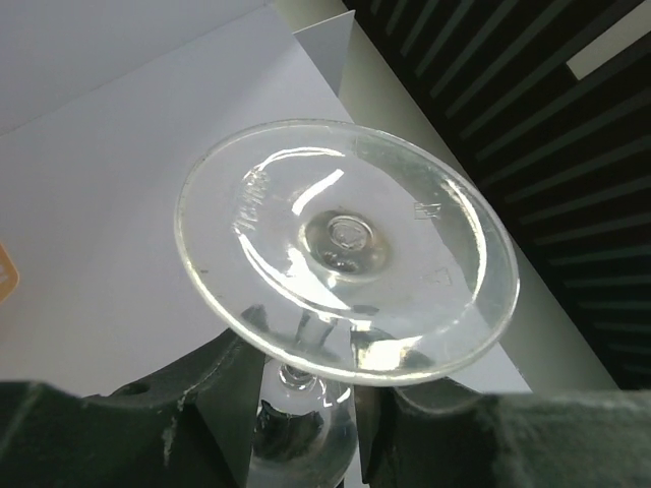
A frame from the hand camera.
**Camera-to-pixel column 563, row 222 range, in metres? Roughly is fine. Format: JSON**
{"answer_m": 2.0}

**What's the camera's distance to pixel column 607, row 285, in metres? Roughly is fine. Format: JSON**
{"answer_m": 2.0}

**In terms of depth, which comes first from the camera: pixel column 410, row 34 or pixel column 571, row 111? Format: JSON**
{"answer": "pixel column 571, row 111"}

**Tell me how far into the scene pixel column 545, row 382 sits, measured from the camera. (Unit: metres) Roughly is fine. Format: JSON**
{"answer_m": 2.2}

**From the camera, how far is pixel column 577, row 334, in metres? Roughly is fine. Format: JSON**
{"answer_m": 2.3}

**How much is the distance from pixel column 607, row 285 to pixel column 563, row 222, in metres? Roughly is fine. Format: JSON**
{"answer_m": 0.4}

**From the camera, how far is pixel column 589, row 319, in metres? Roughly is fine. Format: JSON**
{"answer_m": 2.2}

